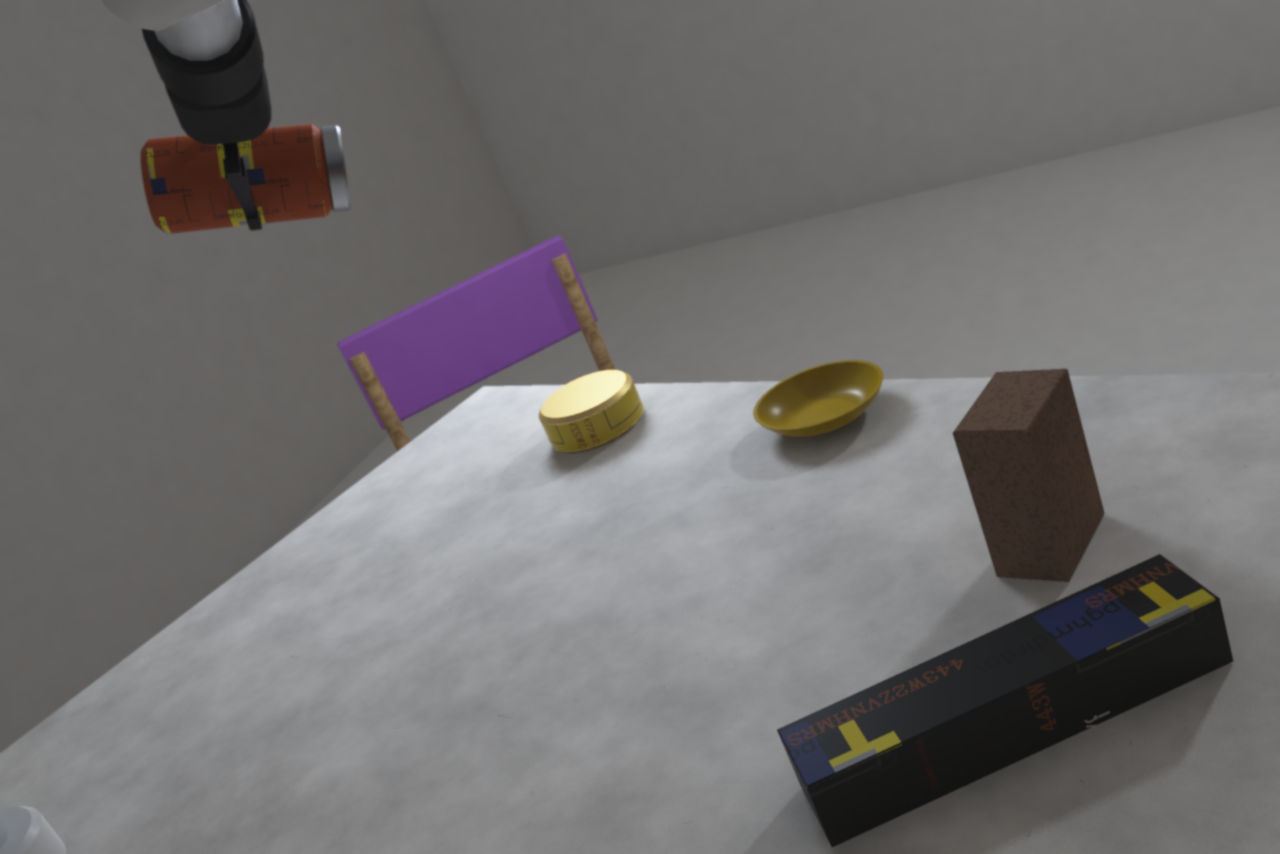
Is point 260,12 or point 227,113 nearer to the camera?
point 227,113

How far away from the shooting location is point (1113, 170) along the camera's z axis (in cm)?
375.4

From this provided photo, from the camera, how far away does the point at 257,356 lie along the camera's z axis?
3677 mm

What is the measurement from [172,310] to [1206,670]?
131.83 inches

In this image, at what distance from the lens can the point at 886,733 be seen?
1.663 ft

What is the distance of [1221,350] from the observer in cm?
257.4

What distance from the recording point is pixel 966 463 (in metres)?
0.60

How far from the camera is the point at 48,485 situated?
9.948 feet

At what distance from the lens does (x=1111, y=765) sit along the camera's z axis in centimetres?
49.4

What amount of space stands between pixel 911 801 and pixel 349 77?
4112mm

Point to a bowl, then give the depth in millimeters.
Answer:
[819,398], 893 millimeters

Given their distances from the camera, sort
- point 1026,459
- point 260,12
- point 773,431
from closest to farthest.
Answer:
point 1026,459 → point 773,431 → point 260,12

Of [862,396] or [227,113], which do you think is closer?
[227,113]

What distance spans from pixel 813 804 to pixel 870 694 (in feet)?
0.19

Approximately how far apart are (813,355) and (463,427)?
233.4 centimetres

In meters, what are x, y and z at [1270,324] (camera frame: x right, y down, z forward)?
(1.373, -0.223, 2.592)

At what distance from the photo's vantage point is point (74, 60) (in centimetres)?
326.2

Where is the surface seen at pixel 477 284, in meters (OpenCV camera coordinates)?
(-0.275, -0.241, 2.012)
